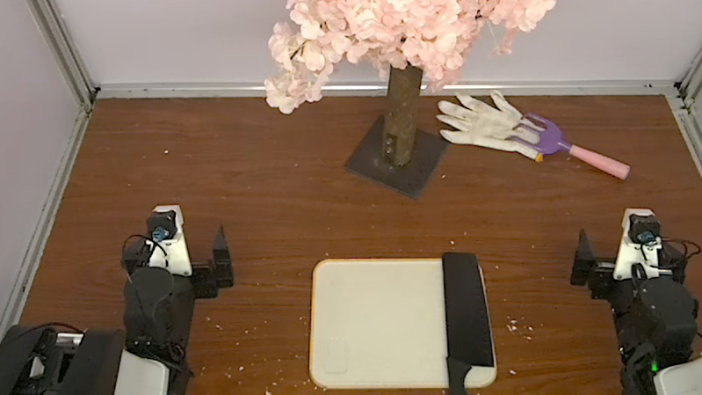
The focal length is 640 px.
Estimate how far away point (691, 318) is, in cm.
68.9
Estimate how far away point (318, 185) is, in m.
1.105
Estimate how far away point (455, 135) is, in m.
1.166
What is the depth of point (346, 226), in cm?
105.1
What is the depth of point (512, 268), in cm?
99.1
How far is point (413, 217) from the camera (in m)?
1.059
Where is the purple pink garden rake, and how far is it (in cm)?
(552, 141), 113.6 cm
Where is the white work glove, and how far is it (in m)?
(465, 118), 1.187 m
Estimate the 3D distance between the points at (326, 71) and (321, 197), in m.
0.368
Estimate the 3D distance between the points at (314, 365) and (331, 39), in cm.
45.7
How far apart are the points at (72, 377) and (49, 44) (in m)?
0.814
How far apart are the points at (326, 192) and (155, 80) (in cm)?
46.3
